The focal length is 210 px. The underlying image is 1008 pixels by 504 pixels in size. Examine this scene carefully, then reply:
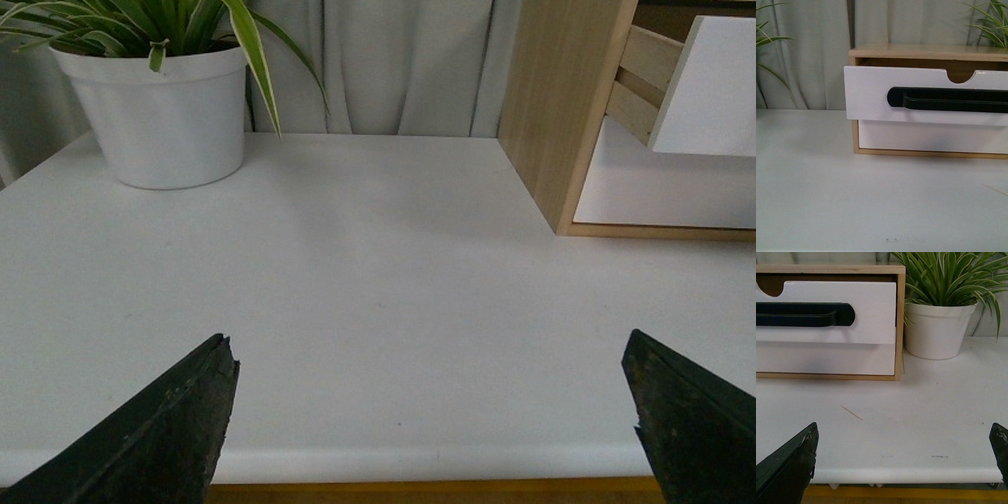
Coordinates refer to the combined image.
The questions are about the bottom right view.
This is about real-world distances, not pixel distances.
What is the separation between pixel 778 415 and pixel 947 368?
1.182 ft

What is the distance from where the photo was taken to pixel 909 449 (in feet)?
0.917

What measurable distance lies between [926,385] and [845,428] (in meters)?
0.188

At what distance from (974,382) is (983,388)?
0.025 m

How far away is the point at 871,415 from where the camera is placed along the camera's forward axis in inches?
13.42

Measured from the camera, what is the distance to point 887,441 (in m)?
0.292

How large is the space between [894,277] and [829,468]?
292mm

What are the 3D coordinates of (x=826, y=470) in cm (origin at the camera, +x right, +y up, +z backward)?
(-6.8, -11.4, -25.4)

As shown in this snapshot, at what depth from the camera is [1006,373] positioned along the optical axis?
1.519 ft

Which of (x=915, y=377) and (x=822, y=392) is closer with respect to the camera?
(x=822, y=392)

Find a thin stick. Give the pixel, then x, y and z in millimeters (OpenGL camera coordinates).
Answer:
(851, 412), at (-50, -58, -347)

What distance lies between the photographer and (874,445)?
11.30 inches

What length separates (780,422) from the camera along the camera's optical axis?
0.328 meters

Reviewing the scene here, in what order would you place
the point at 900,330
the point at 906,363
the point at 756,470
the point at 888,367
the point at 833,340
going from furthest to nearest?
1. the point at 906,363
2. the point at 888,367
3. the point at 900,330
4. the point at 833,340
5. the point at 756,470

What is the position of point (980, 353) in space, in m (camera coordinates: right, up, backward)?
(0.259, 0.063, -0.548)

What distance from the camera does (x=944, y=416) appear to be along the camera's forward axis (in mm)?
336

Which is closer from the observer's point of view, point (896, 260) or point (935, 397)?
point (935, 397)

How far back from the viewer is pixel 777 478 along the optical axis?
0.067 meters
